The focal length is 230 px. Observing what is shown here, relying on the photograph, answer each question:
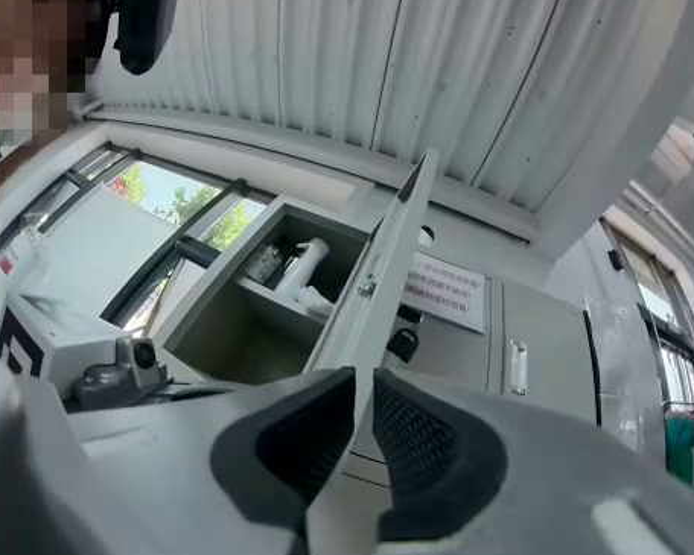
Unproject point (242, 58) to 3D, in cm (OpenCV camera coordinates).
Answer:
(-76.5, -149.2, 113.2)

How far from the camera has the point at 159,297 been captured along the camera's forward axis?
1.242 metres

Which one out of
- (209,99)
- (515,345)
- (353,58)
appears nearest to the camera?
(515,345)

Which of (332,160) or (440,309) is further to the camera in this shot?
(332,160)

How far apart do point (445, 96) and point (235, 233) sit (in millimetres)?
1579

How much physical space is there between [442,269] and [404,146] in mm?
1156

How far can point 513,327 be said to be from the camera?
418mm

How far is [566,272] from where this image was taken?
1.161 meters

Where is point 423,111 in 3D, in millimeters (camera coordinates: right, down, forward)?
(428, -945, 1075)

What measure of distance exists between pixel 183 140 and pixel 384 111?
65.63 inches

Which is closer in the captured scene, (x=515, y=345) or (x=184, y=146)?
(x=515, y=345)

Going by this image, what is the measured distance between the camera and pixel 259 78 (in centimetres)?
122.9

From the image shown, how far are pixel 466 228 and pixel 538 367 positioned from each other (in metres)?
1.079

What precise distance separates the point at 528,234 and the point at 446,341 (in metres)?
1.318

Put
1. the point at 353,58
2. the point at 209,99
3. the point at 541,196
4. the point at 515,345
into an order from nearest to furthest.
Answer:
1. the point at 515,345
2. the point at 353,58
3. the point at 541,196
4. the point at 209,99

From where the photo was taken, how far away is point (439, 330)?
40.7cm

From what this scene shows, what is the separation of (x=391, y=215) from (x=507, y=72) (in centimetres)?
119.3

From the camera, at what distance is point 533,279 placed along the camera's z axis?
3.642 feet

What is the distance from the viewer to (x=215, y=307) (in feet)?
1.478

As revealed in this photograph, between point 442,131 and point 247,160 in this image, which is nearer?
point 442,131

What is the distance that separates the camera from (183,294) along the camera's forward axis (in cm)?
126.6

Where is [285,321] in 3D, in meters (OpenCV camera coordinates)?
(-0.146, 0.105, 0.537)

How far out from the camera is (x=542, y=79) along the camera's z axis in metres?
0.664
